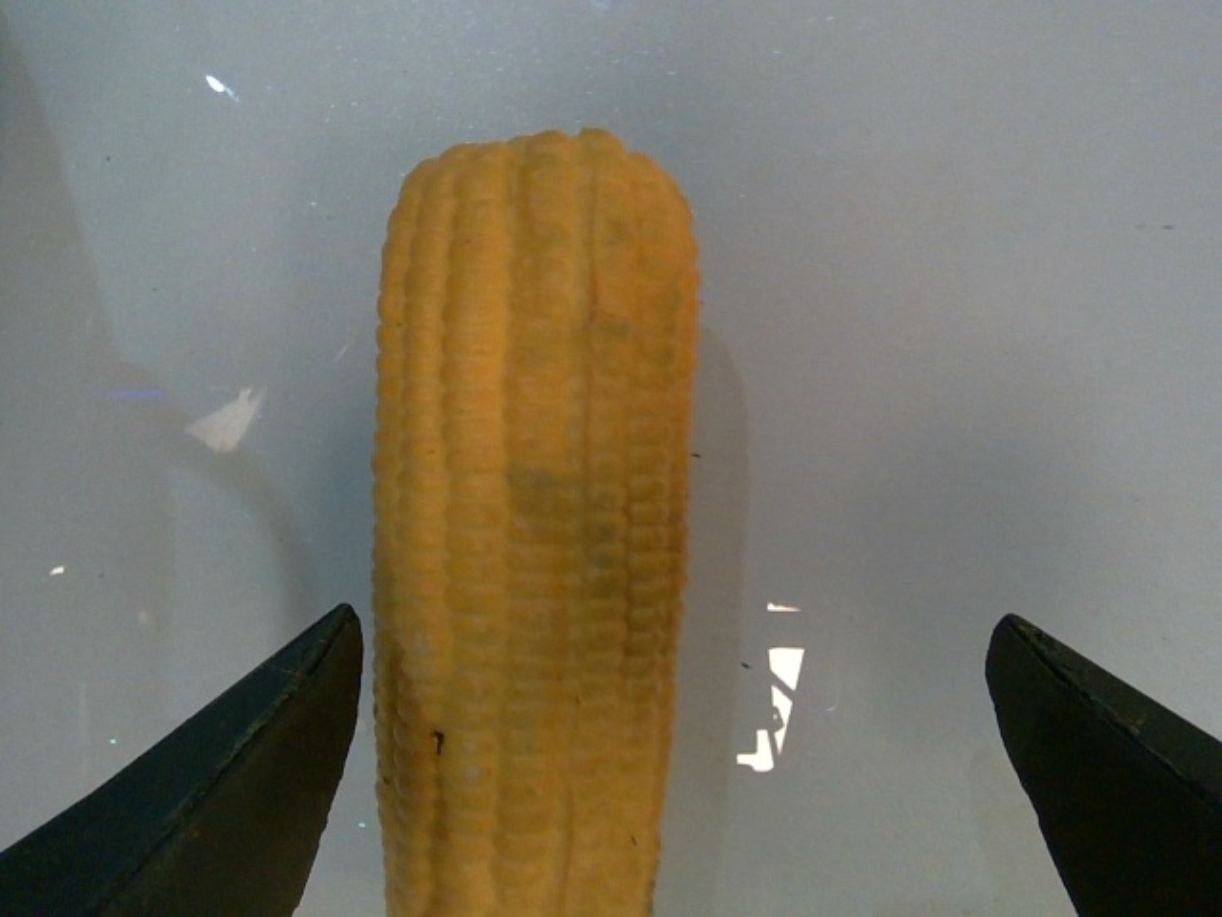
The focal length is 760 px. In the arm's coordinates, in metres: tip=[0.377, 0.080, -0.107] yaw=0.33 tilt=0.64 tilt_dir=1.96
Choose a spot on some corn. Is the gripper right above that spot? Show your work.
Corn: at (535, 535)
Where the gripper would land: (669, 632)
Error right in the picture: about -0.018 m
Error up in the picture: about 0.012 m
Picture right, in the arm's axes = (cos(yaw), sin(yaw)) = (cos(0.33), sin(0.33)) = (0.946, 0.324)
Picture up, in the arm's axes = (-sin(yaw), cos(yaw)) = (-0.324, 0.946)
Move = error right * picture right + error up * picture up = -0.018 * (0.946, 0.324) + 0.012 * (-0.324, 0.946) = (-0.021, 0.006) m
New position = tip + move = (0.377, 0.080) + (-0.021, 0.006) = (0.356, 0.086) m
Distance to move = sqrt((-0.021)^2 + 0.006^2) = 0.022 m
Lined up (within 0.02 m)? 0.022 >= 0.02, so no
